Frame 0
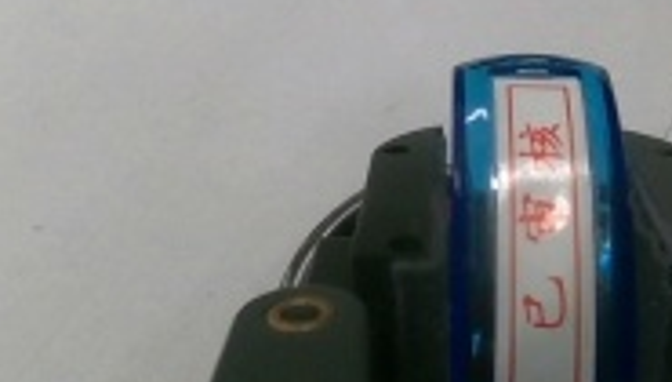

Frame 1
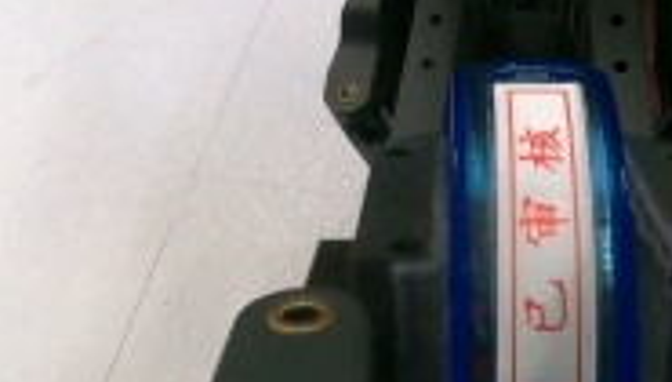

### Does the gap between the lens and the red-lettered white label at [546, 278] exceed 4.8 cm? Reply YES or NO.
YES.

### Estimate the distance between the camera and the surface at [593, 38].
15.5 cm.

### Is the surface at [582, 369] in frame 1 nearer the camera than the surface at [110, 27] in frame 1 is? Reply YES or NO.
YES.

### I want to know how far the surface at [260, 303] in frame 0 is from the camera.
8.3 cm.

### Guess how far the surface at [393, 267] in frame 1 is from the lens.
8.2 cm.

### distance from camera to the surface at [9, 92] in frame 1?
38.0 cm.

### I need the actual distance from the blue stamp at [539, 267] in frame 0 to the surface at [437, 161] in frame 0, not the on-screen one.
2.1 cm.

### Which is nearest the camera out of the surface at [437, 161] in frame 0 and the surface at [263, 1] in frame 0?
The surface at [437, 161] in frame 0.

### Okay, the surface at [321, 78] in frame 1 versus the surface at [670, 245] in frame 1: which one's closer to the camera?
The surface at [670, 245] in frame 1.

